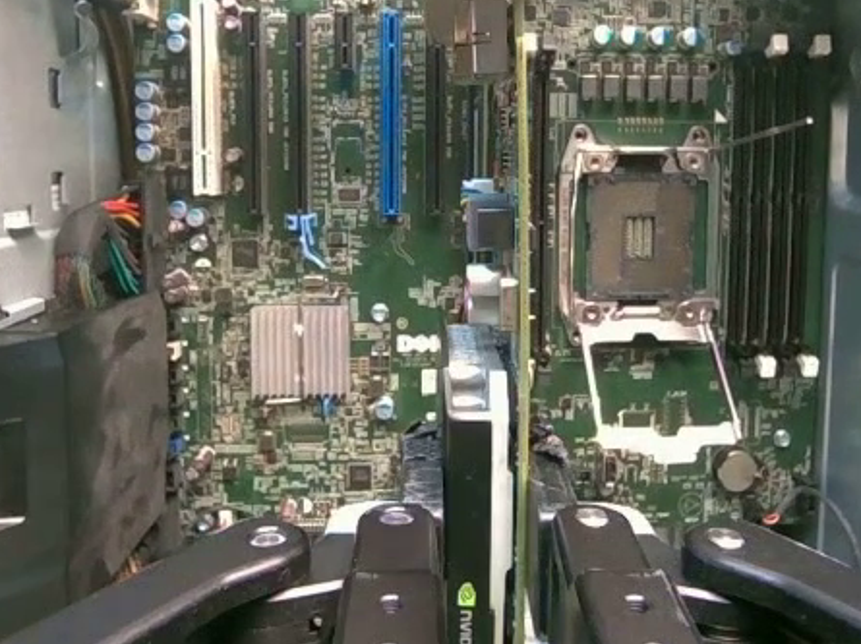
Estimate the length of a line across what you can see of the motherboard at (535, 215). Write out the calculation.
True size ≈ 30.3 cm
Opposite edges: (172, 240), (820, 197)
Size in pixels = √((820 - 172)² + (240 - 197)²) = 649 px
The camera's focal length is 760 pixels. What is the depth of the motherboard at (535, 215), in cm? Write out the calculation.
Distance from the camera = focal length · true size / size in pixels = 760 · 30.3 / 649 = 35.5 cm
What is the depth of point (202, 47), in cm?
33.2
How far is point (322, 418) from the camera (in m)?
0.36
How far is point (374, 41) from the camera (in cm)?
34.5
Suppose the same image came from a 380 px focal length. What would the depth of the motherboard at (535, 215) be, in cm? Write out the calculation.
Distance from the camera = focal length · true size / size in pixels = 380 · 30.3 / 649 = 17.7 cm
